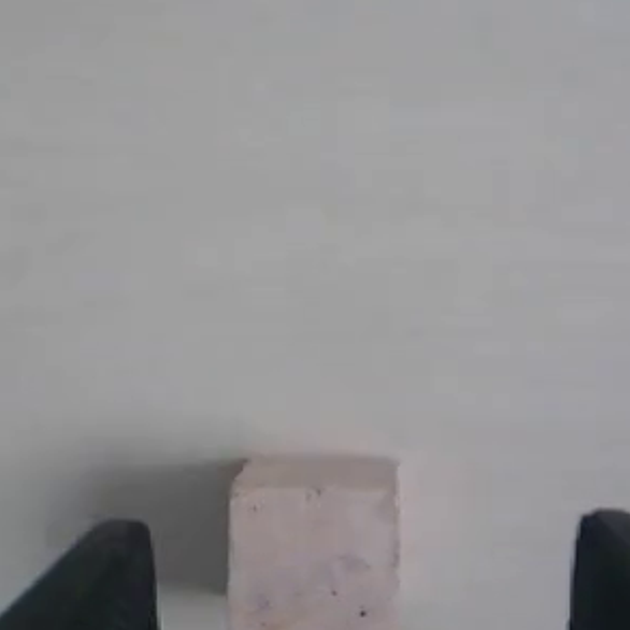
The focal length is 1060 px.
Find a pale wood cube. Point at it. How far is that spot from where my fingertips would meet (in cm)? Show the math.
Where the fingertips would meet: pixel (365, 599), depth ≈ 12.0 cm
Pale wood cube: pixel (315, 519), depth ≈ 24.5 cm
Ahead = object depth - fingertip depth = 24.5 - 12.0 = 12.5 cm
Right of the fingertips ≈ -1.0 cm
Down from the fingertips ≈ 1.7 cm
Distance = √(ahead² + right² + down²) = √(12.5² + (-1.0)² + 1.7²) = 12.7 cm
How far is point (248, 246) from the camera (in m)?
0.29
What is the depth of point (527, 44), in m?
0.29
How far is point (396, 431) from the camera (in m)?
0.28
